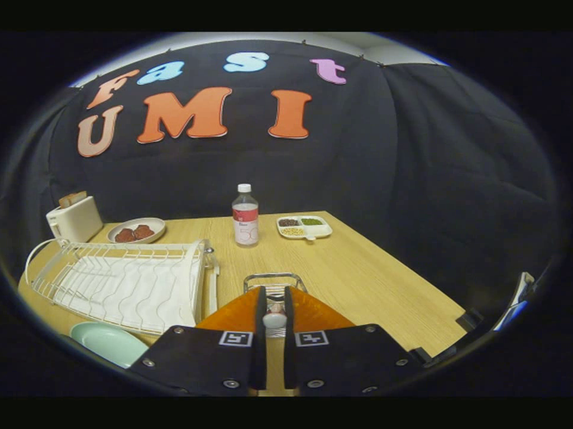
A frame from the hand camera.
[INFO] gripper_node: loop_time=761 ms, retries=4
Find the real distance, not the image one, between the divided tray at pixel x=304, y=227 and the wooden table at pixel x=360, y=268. It comes to 0.229 meters.
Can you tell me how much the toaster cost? No, I can't tell its price from what I see.
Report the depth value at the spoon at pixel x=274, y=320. 0.093 meters from the camera.
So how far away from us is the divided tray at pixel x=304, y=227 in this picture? It's 0.577 meters away.
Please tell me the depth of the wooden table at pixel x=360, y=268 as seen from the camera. Roughly 0.404 meters.
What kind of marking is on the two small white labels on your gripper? Black-and-white square tag patterns.
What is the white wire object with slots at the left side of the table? It's a dish rack.
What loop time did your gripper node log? The logged loop time was 761 ms.
